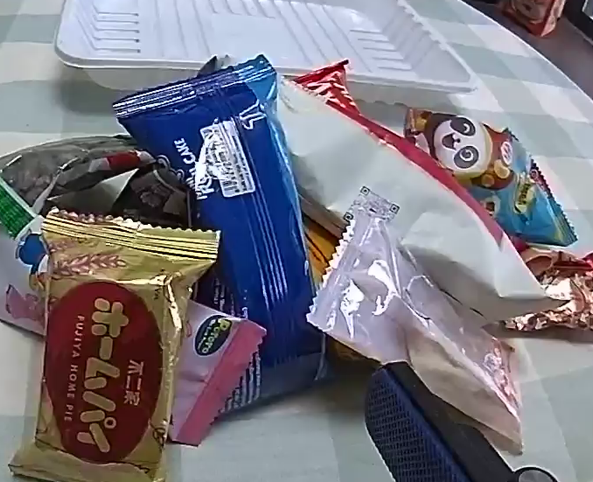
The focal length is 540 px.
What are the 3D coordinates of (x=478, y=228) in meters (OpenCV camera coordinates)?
(0.071, -0.004, 0.202)

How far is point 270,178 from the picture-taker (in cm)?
17.3

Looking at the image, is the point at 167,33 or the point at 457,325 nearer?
the point at 457,325

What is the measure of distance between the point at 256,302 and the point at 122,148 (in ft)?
0.286

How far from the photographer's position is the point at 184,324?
157mm

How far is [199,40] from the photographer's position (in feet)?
1.171

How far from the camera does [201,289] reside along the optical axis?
16.8 centimetres

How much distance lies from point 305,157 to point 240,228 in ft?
0.147

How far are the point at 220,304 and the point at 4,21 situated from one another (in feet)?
1.039

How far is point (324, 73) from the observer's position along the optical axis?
258 mm

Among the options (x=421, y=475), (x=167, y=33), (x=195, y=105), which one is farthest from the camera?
(x=167, y=33)

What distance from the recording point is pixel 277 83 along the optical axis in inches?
7.46

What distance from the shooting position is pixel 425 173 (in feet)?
0.677

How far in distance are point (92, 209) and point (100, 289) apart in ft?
0.240

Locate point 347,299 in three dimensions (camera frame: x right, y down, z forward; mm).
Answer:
(17, 18, 171)

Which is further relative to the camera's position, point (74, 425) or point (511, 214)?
point (511, 214)

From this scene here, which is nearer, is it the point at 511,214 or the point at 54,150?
the point at 54,150

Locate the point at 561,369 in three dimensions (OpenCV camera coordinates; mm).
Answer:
(128, 59, 228)

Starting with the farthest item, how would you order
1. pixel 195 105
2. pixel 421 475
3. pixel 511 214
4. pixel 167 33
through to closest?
pixel 167 33, pixel 511 214, pixel 195 105, pixel 421 475

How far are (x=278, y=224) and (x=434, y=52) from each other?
272mm

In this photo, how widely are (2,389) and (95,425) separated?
54 mm

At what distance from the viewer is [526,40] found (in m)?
1.975

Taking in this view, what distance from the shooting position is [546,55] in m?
1.937
